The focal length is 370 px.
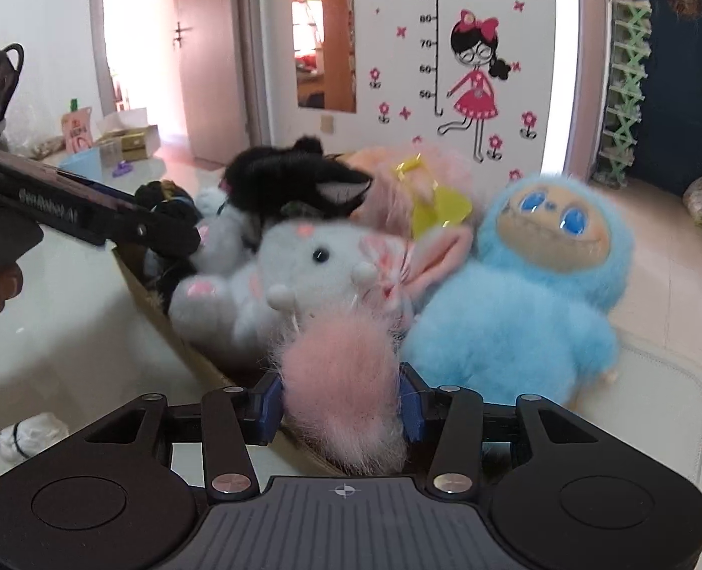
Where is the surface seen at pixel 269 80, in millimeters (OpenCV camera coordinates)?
(-428, -1090, 1751)

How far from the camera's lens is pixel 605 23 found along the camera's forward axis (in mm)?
1389

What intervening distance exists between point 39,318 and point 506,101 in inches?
49.44

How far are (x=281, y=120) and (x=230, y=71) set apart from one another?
434 mm

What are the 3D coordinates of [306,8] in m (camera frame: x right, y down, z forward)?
(-0.198, -1.259, 1.359)

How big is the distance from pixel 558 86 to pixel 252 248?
1.17m

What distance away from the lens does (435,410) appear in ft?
0.31

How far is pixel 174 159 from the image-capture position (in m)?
2.44

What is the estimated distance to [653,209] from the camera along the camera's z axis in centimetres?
166.3

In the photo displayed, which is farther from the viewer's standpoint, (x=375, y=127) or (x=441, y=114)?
(x=375, y=127)

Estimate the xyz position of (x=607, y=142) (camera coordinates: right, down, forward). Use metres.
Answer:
(1.697, -0.943, 1.921)

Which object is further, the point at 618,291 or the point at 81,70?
the point at 81,70

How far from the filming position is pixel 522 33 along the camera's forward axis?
857 mm

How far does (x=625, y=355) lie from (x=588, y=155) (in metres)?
2.23

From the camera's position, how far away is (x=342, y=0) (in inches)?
47.91

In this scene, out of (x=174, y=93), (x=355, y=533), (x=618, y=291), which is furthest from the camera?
(x=174, y=93)

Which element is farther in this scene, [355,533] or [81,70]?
[81,70]

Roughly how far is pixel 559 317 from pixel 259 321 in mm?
131

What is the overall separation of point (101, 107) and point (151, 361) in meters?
1.59

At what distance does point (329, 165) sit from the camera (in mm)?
179

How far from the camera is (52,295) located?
11.63 inches

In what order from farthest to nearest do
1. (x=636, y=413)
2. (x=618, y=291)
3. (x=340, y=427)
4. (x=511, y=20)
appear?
1. (x=511, y=20)
2. (x=636, y=413)
3. (x=618, y=291)
4. (x=340, y=427)

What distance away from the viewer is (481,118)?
1.11m
